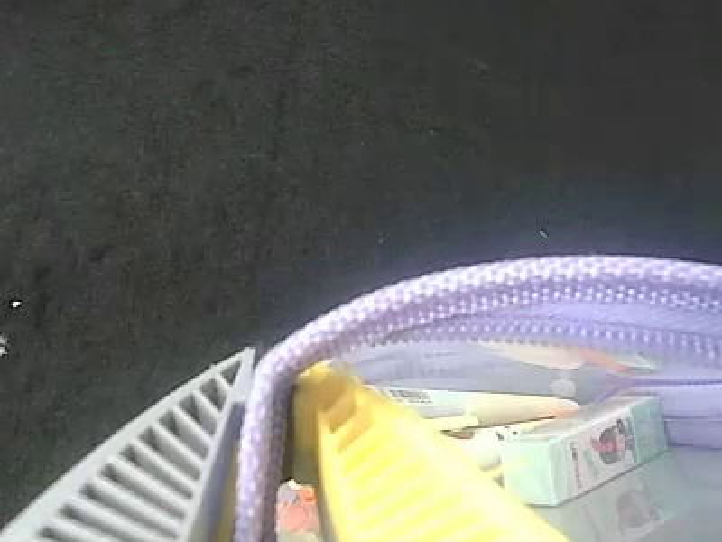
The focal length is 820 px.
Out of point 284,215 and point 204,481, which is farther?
point 284,215

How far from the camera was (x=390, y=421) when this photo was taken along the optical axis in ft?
0.376

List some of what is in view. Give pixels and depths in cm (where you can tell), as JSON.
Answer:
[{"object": "pouch", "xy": [592, 288]}, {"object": "small mint box", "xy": [583, 450]}, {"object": "tabletop", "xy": [161, 98], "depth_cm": 32.1}, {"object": "pale pen-like stick", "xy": [493, 409]}]

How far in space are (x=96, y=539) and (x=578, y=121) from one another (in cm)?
26.0

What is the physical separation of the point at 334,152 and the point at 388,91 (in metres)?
0.033

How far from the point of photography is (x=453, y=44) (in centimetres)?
32.2

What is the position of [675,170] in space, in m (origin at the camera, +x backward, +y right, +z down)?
(-0.303, 0.116, -0.037)

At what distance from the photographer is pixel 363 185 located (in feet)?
1.007

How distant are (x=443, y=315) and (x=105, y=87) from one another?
240 millimetres

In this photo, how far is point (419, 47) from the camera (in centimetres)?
32.3

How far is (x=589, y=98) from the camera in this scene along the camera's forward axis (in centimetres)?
31.3

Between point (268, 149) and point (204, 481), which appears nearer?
point (204, 481)

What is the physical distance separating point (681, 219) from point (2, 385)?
9.75 inches

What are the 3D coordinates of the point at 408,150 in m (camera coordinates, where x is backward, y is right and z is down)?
(-0.310, 0.018, -0.046)

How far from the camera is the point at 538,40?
12.65 inches

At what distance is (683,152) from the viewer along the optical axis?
0.305m

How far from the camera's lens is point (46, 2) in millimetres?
337
